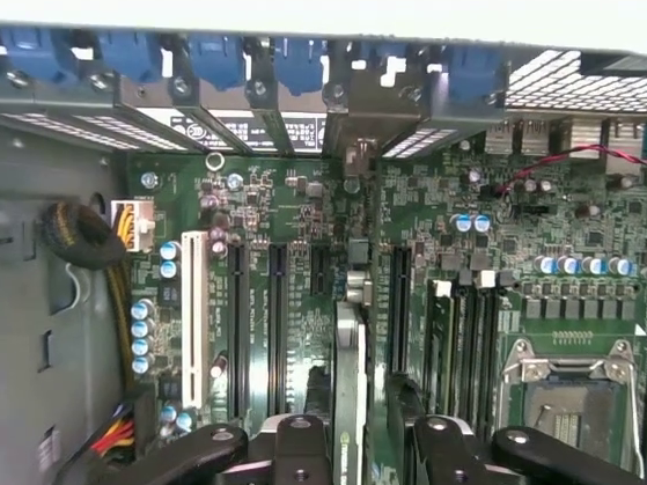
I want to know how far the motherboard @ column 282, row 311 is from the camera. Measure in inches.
9.2
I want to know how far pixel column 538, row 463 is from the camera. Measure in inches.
3.4
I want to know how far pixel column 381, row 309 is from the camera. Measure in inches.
9.2
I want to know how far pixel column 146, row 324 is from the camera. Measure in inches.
8.9
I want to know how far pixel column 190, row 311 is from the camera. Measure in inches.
8.7
